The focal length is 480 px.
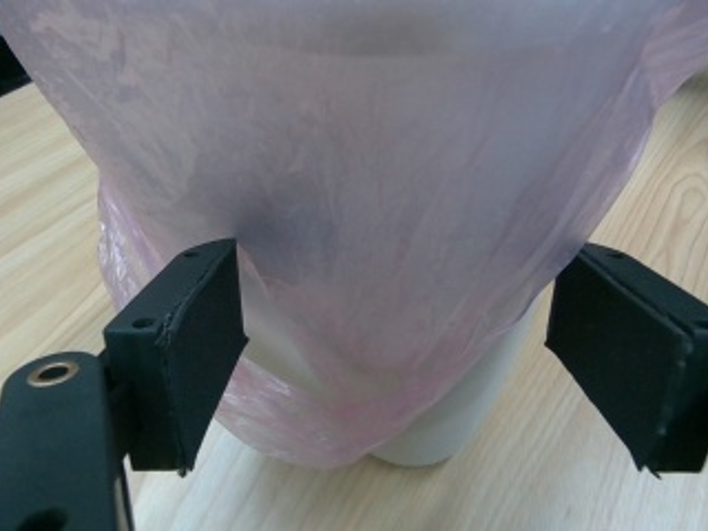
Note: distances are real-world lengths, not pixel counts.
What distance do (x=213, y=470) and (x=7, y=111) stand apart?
0.36m

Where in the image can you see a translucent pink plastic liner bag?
(355, 167)

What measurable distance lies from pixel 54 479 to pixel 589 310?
0.288ft

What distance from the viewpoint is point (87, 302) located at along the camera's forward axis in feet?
0.76

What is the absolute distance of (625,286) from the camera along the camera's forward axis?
83 mm

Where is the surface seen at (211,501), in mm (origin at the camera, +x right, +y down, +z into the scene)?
(-49, 81, 164)

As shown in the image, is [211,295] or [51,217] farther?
[51,217]

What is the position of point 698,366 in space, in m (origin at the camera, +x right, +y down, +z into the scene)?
(0.050, 0.015, 0.069)

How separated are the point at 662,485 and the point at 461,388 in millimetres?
85

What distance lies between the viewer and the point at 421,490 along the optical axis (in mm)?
161

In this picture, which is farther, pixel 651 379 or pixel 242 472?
pixel 242 472

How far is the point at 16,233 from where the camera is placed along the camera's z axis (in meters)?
0.27

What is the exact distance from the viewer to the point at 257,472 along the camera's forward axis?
0.17m

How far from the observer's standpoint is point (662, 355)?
2.87 inches

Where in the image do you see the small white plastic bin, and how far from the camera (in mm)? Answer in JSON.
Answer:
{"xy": [443, 432], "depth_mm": 151}

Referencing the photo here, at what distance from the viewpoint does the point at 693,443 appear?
0.07 m

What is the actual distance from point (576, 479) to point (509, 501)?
0.079 feet

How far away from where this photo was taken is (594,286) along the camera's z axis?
89 millimetres
